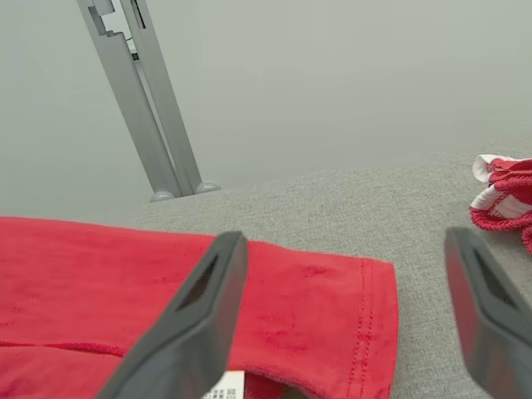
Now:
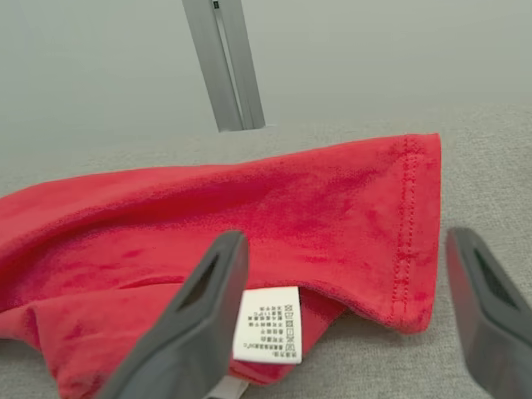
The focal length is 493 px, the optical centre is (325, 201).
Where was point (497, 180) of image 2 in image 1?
[420, 244]
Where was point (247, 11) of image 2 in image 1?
[171, 70]
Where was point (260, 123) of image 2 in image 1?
[196, 180]
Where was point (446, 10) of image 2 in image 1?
[372, 56]
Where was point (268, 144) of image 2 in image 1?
[188, 217]
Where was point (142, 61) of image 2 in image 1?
[65, 127]
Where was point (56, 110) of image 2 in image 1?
out of view
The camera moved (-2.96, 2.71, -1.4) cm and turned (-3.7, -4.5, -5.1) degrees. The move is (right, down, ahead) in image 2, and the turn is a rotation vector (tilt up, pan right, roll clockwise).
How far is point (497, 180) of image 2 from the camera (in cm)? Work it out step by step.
Same point in image 1: (420, 244)
Lens distortion: small
Corrected for the turn = (420, 244) rotated by (3.7, 4.5, 5.1) degrees = (457, 223)
Disparity in y = 223 - 180 = 43 px
Pixels from centre = 223 - 201 = 22 px
Depth = (focal length * move down - pixels from centre * move ahead) / disparity = (493 * 2.71 - 22 * (-1.4)) / 43 = (1336.03 - (-30.8)) / 43 = 1366.83 / 43 = 31.8 cm
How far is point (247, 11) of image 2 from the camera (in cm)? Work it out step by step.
Same point in image 1: (171, 70)
Lens distortion: small
Corrected for the turn = (171, 70) rotated by (3.7, 4.5, 5.1) degrees = (223, 27)
Disparity in x = 223 - 247 = -24 px
Pixels from centre = 223 - 325 = -102 px
Depth = (focal length * move right - pixels from centre * move ahead) / disparity = (493 * (-2.96) - (-102) * (-1.4)) / (-24) = (-1459.28 - 142.8) / (-24) = -1602.08 / (-24) = 66.8 cm
